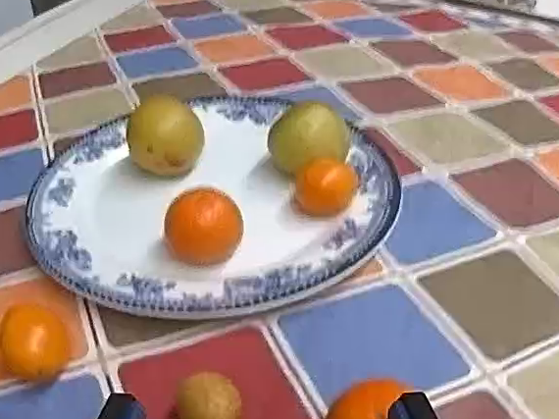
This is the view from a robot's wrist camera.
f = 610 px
Since the smaller orange near (205, 227) won't move, the bigger orange near (357, 417) must go to the left in the image to meet it.
depth from camera, the blue-and-white plate near (96, 213) vs the bigger orange near (357, 417): farther
For the bigger orange near (357, 417) to get to the blue-and-white plate near (96, 213), it must be dragged across the image to the left.
Vertical direction of the bigger orange near (357, 417) from the blue-and-white plate near (96, 213) in the frame: down
The vertical direction in the picture that takes the smaller orange near (205, 227) to the bigger orange near (357, 417) is down.
